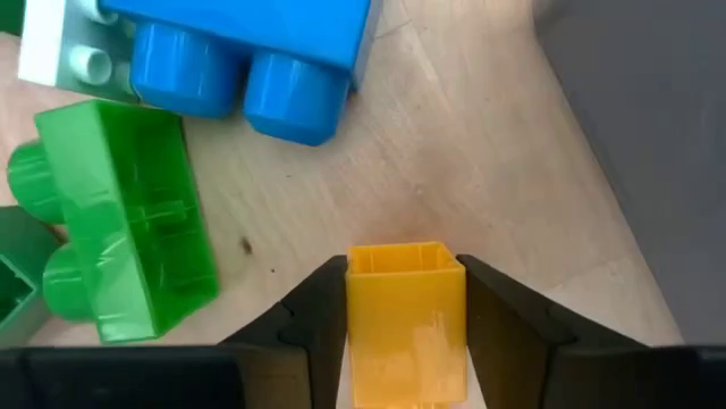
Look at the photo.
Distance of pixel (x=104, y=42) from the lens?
95 mm
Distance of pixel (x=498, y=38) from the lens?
114 mm
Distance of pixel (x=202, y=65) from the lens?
92 mm
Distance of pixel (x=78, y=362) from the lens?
34 mm
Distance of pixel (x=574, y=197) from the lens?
118 mm
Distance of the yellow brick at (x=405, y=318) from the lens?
92 mm
